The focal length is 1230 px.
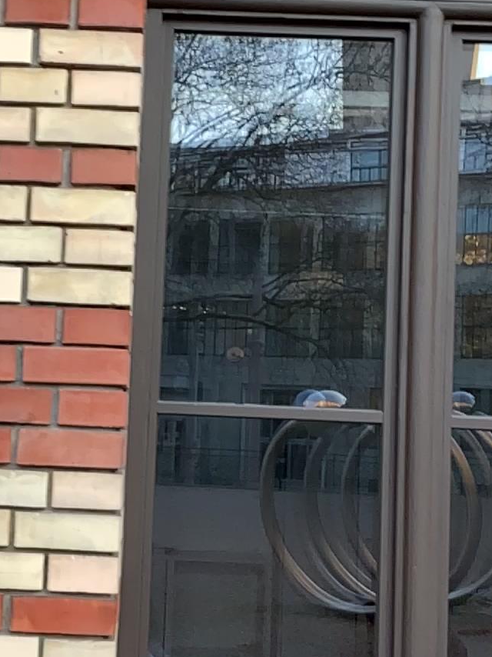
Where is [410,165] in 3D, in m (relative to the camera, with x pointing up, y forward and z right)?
(0.31, 2.40, 0.32)

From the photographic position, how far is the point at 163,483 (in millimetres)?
2448

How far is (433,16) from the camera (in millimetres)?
2421

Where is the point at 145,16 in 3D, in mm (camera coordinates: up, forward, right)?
(603, 2347, -193)

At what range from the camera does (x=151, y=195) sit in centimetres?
237

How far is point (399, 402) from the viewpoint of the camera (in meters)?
2.37

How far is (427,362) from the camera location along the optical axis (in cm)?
237

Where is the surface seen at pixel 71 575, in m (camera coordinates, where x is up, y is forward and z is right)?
(-0.42, 2.07, -0.30)

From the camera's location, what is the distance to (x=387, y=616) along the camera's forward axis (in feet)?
7.83

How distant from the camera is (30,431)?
6.79 feet

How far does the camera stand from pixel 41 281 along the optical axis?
2082 millimetres

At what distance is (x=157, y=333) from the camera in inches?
94.0
